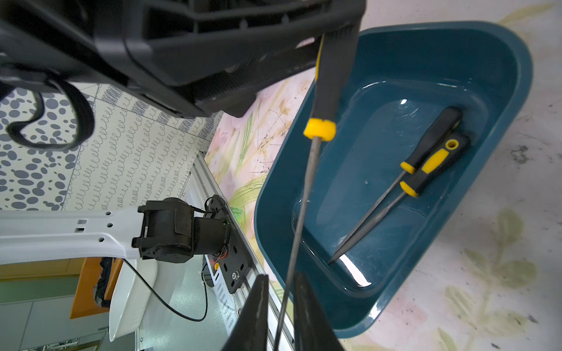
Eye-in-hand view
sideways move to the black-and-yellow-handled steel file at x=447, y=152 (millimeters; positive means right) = +140
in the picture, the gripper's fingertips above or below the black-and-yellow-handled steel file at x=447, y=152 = below
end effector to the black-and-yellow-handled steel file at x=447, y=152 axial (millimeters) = 92
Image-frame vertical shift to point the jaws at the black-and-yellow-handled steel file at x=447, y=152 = up
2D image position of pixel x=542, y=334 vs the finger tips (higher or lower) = lower
